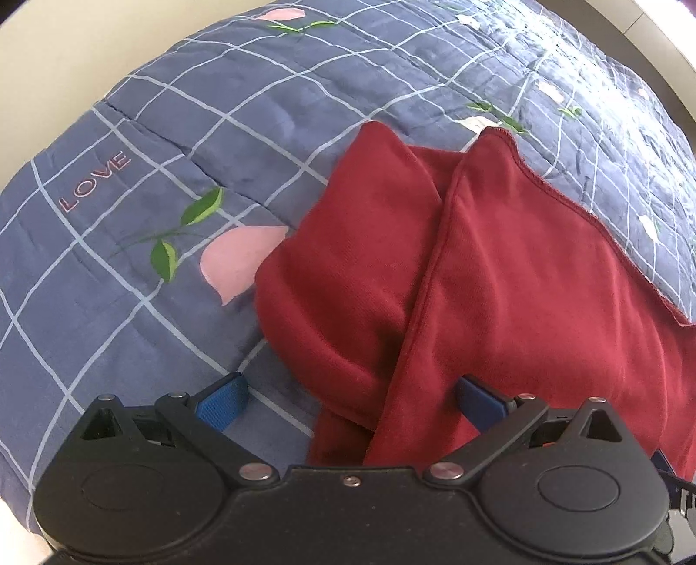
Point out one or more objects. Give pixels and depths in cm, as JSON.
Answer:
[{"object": "slate-blue quilted bedspread", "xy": [144, 130], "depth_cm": 17.0}]

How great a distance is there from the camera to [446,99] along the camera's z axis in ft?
0.795

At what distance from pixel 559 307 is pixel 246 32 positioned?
35.1 centimetres

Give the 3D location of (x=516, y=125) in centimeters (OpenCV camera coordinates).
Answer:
(16.3, -17.2, 25.8)

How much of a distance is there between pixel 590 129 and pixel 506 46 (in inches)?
6.70

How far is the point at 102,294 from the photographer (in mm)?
140

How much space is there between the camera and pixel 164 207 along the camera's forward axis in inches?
6.34

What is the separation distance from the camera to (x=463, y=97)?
0.822 feet

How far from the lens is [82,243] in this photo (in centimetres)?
14.3

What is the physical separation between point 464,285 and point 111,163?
0.234 metres

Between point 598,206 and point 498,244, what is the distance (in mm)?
201

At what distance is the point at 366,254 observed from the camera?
0.149m

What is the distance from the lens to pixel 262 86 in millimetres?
195

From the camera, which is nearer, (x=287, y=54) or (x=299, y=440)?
(x=299, y=440)

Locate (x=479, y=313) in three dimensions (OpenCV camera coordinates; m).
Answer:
(0.064, 0.007, 0.155)

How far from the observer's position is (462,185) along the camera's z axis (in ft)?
0.601

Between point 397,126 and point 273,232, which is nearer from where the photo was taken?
point 273,232

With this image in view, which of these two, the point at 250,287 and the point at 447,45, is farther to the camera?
the point at 447,45
